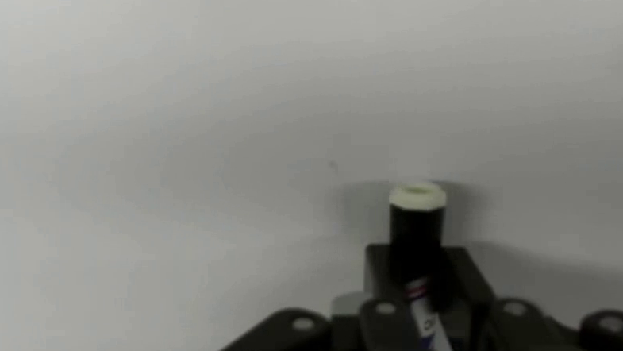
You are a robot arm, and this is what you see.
Prompt: What's the camera's distance to the surface at x=452, y=171?
(A) 5 cm
(B) 2 cm
(C) 9 cm
(D) 18 cm
Response: (D) 18 cm

Prompt: The black-and-white pen at pixel x=417, y=242 — depth?
(A) 2 cm
(B) 5 cm
(C) 9 cm
(D) 17 cm
Response: (D) 17 cm

Prompt: Is the distance from the camera to the surface at x=604, y=90 greater than the distance to the surface at x=274, y=342?
(A) Yes
(B) No
Response: (A) Yes

Prompt: Determine whether the surface at x=327, y=172 is located at a distance greater than 10 cm from the camera.
(A) Yes
(B) No
Response: (A) Yes

